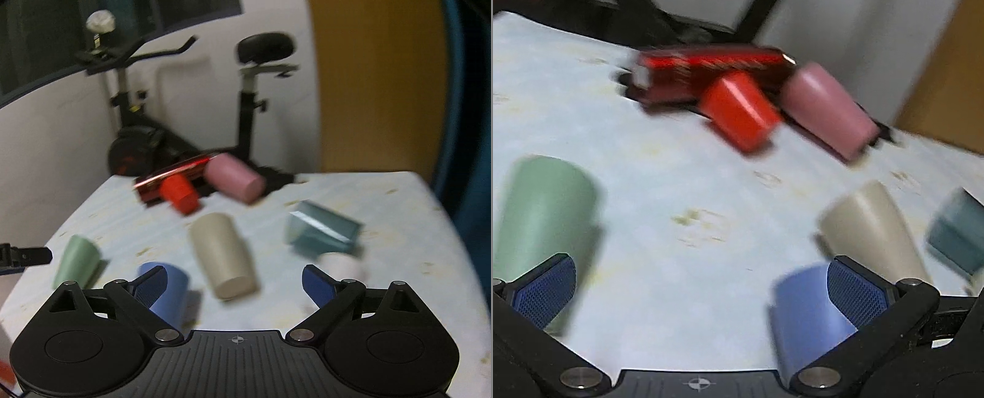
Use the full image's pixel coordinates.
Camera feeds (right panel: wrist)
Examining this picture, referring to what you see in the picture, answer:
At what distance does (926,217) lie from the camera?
1.436 ft

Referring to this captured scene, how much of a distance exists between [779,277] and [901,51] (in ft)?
1.86

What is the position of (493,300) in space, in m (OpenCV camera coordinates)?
(-0.055, 0.025, 0.079)

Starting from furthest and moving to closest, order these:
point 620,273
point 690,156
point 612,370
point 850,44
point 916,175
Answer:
1. point 850,44
2. point 916,175
3. point 690,156
4. point 620,273
5. point 612,370

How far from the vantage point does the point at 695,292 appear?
11.64 inches

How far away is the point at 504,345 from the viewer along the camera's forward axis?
0.217 ft

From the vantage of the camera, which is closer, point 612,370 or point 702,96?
point 612,370

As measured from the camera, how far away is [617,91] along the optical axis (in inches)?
17.03

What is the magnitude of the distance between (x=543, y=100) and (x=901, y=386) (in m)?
0.43

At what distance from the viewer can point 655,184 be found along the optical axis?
35.7 cm

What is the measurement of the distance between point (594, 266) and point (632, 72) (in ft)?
0.76

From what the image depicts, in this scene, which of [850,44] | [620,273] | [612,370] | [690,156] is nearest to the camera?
[612,370]

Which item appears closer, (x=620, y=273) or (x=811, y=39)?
(x=620, y=273)

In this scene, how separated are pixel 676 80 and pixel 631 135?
72 mm

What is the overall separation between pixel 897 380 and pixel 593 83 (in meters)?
0.45

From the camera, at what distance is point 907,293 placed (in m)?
0.10

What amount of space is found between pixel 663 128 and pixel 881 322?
14.20 inches

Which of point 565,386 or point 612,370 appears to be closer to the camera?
point 565,386

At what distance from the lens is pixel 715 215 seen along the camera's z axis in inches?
13.85

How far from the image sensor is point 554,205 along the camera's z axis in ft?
0.78

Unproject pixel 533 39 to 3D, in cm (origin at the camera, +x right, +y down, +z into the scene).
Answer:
(-27.4, -21.1, 46.4)

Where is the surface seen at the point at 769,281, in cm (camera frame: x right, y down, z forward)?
(2.5, 6.7, 32.2)

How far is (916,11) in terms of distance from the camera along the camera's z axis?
0.65 meters
